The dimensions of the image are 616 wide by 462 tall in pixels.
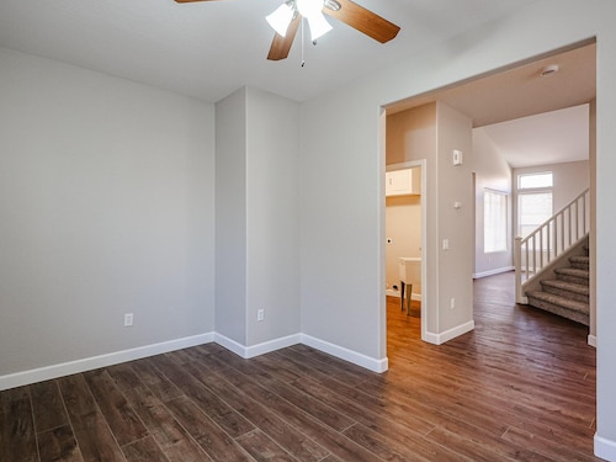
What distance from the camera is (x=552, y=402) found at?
8.21ft

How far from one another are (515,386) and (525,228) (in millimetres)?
8600

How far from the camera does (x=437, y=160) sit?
3856 mm

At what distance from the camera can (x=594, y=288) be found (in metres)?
3.69

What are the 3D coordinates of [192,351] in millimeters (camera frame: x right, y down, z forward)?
(-1197, 1253, 3541)

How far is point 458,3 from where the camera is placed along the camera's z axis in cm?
217

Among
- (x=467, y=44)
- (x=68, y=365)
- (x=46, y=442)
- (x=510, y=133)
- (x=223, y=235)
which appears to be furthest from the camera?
(x=510, y=133)

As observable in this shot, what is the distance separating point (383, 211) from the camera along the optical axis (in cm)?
309

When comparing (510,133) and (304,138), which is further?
(510,133)

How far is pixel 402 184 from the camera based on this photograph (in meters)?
6.23

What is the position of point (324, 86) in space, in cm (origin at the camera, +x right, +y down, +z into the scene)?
(16, -144, 343)

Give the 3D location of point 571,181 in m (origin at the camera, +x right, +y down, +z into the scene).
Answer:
(6.88, -1.29, 8.98)

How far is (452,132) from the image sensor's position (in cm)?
405

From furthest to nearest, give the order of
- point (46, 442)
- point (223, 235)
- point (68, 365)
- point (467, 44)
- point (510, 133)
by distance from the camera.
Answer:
point (510, 133)
point (223, 235)
point (68, 365)
point (467, 44)
point (46, 442)

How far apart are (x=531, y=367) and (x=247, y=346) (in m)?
2.67

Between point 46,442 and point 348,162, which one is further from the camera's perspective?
point 348,162

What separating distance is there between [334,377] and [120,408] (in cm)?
165

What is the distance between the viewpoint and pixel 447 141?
3.97m

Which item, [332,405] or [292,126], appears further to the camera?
[292,126]

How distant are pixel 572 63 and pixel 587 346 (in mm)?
2872

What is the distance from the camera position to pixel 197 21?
2.35 metres

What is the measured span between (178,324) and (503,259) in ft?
30.3

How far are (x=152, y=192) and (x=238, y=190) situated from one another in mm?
857
